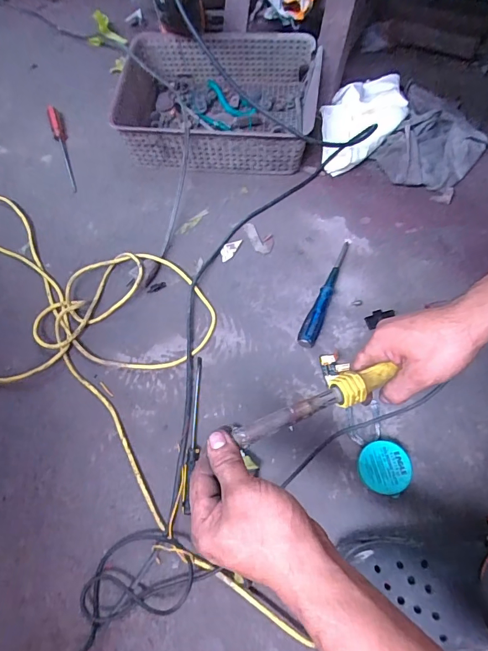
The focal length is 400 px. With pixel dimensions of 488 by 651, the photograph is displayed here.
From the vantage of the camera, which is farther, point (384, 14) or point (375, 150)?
point (384, 14)

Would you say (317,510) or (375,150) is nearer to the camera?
(317,510)

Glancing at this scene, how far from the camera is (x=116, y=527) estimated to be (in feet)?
1.69

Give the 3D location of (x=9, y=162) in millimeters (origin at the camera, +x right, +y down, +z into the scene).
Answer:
(-447, -311, 769)

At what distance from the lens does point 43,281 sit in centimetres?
65.7

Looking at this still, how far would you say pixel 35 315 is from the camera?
2.099 ft

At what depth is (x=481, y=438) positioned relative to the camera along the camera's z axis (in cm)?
55.4

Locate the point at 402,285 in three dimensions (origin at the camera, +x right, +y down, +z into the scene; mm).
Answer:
(258, -64, 656)

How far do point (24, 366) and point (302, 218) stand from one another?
1.676 feet

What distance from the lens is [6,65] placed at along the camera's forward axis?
0.82 metres

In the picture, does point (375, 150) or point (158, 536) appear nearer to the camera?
point (158, 536)

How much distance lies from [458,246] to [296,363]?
34.8 centimetres

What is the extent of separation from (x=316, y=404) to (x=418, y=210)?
49.8 cm

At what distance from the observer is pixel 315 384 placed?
588 mm

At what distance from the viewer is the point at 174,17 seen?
2.232 feet

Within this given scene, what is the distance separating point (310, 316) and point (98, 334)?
327 mm

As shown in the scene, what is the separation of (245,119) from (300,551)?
2.488 ft

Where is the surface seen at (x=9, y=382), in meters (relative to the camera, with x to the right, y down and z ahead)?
(-0.346, 0.085, 0.594)

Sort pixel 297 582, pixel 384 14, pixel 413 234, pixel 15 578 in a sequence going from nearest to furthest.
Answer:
pixel 297 582
pixel 15 578
pixel 413 234
pixel 384 14

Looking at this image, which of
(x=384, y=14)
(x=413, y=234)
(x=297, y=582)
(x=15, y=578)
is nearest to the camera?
(x=297, y=582)

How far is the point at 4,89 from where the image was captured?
0.80m

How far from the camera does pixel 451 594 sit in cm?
42.2

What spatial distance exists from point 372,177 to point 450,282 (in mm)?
243
